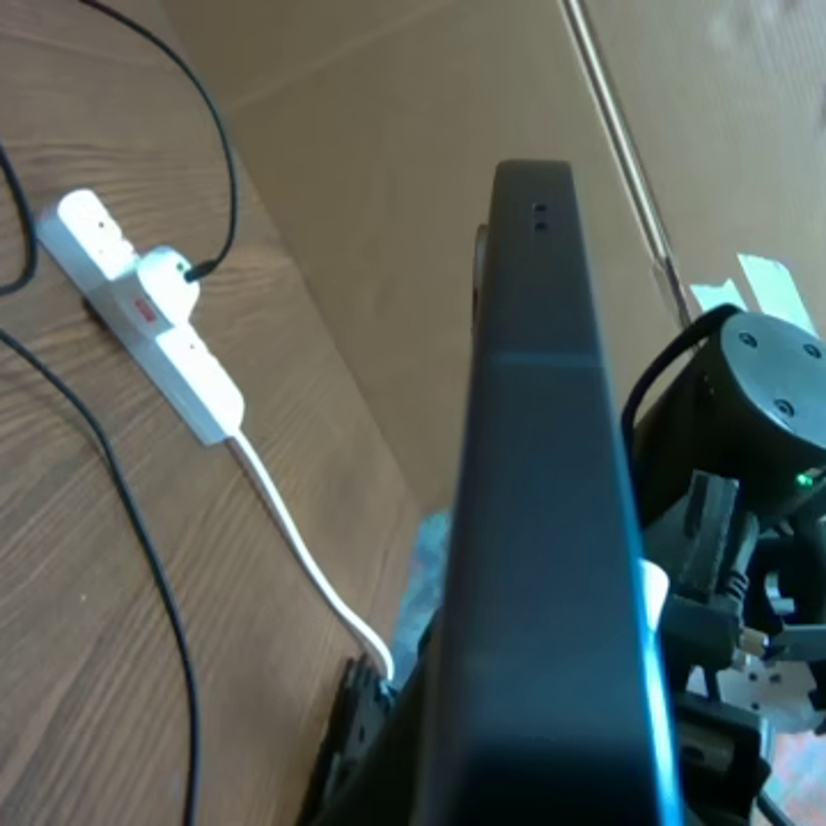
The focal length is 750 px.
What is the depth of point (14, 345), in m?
0.433
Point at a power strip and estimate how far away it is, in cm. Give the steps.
Position in the image: (138, 287)
Edge pixels: (67, 196), (242, 411)
Size in pixels = √((242 - 67)² + (411 - 196)²) = 277 px
True size ≈ 19.9 cm
Distance from the camera = focal length · true size / size in pixels = 750 · 19.9 / 277 = 53.9 cm
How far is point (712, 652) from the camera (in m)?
0.159
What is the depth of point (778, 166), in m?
0.912
